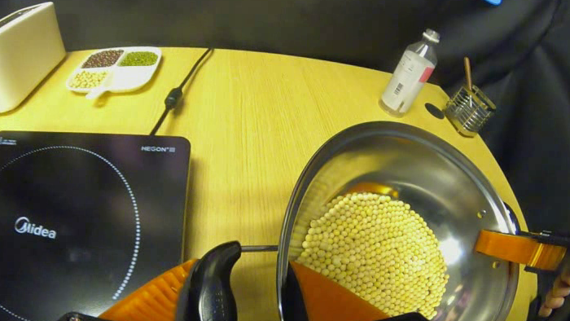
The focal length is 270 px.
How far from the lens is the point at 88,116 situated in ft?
0.933

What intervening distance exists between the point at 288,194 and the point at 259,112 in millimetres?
153

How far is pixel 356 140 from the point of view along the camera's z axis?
0.198 meters

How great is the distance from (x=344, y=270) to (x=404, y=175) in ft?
0.391

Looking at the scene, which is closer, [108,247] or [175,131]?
[108,247]

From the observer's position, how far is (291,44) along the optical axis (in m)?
0.492

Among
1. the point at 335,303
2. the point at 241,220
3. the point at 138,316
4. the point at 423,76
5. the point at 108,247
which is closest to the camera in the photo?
the point at 138,316

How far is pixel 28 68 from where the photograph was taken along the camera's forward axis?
0.802 feet

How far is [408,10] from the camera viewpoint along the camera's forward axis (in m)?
0.418

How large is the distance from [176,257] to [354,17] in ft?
1.768

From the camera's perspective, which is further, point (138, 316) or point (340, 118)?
point (340, 118)

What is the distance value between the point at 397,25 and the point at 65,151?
624 millimetres

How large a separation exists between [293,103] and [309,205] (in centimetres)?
25.1

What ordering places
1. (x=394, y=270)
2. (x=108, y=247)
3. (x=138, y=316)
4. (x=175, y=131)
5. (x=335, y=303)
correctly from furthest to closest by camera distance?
(x=175, y=131), (x=394, y=270), (x=108, y=247), (x=335, y=303), (x=138, y=316)

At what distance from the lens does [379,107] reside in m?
0.456

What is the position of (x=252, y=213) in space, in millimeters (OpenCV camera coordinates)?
(-32, 62, 259)

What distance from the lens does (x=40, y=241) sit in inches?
5.13

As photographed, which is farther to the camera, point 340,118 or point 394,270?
point 340,118

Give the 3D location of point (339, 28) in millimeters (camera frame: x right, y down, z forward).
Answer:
(124, -302, 465)

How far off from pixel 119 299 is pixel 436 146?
301 mm

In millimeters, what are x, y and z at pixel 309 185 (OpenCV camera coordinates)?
(16, 18, 165)

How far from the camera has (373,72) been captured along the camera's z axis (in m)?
0.551

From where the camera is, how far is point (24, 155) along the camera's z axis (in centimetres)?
17.2
